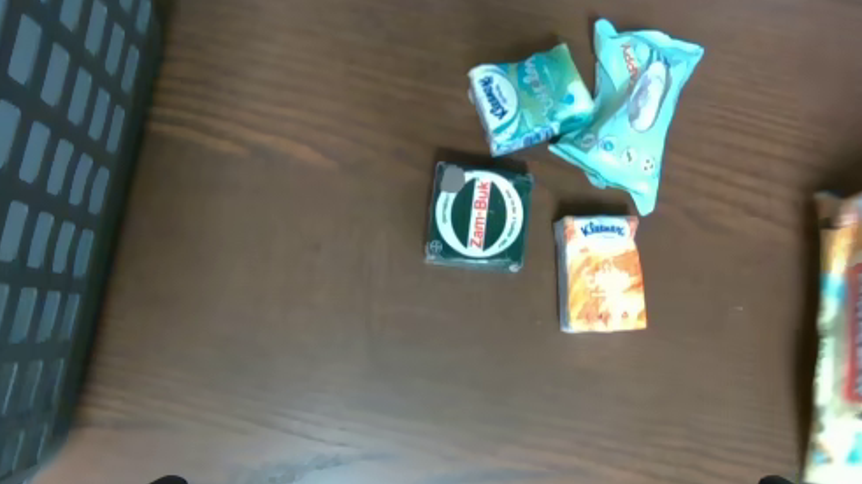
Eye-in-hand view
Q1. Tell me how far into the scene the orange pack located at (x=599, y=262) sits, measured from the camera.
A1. The z-distance from the camera to the orange pack located at (x=599, y=262) is 14.0 inches.

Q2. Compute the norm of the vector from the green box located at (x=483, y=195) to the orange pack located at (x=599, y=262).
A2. The vector from the green box located at (x=483, y=195) to the orange pack located at (x=599, y=262) has a length of 3.3 inches.

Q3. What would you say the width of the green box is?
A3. The real-world width of the green box is close to 2.4 inches.

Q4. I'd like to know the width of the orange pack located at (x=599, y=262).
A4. The real width of the orange pack located at (x=599, y=262) is roughly 2.0 inches.

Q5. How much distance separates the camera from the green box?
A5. The green box appears at a camera distance of 14.2 inches.

